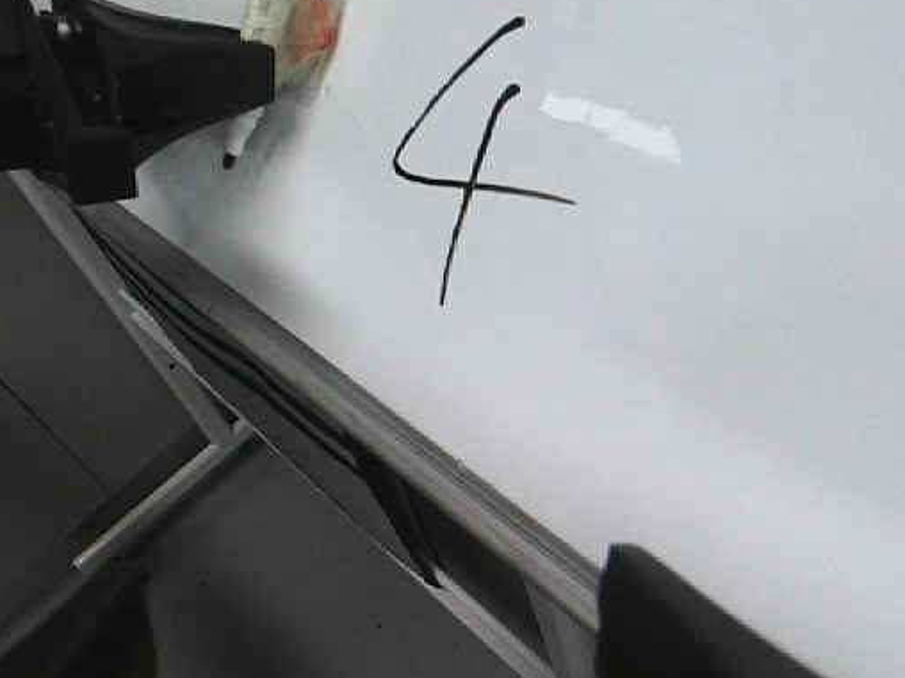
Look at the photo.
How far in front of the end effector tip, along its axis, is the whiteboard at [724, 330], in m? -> 0.128 m.
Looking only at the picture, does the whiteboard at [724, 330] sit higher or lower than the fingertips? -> Higher.
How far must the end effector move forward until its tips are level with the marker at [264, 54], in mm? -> 246 mm.
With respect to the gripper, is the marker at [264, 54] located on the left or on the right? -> Left.
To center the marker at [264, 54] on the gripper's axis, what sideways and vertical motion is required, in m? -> 0.037 m to the left, then 0.071 m up.
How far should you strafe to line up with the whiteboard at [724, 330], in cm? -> 9.6 cm to the right.
